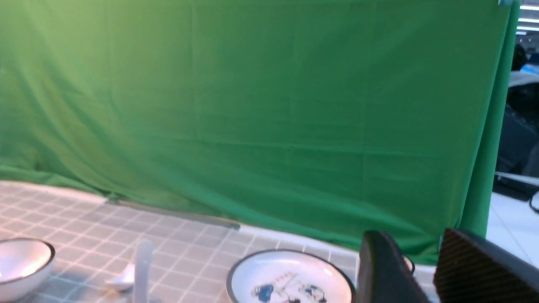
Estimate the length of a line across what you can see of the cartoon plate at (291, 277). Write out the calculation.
Actual size ≈ 17.9 cm
Opposite edges: (228, 275), (346, 275)
Apparent size = 346 − 228 = 118 px
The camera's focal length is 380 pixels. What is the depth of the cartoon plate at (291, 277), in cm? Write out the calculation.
Depth = focal length × actual size / apparent size = 380 × 17.9 / 118 = 57.6 cm
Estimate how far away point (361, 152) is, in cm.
67.2
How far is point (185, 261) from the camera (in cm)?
61.3
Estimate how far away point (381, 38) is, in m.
0.613
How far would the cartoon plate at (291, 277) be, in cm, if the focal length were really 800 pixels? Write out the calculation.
Depth = focal length × actual size / apparent size = 800 × 17.9 / 118 = 121.4 cm
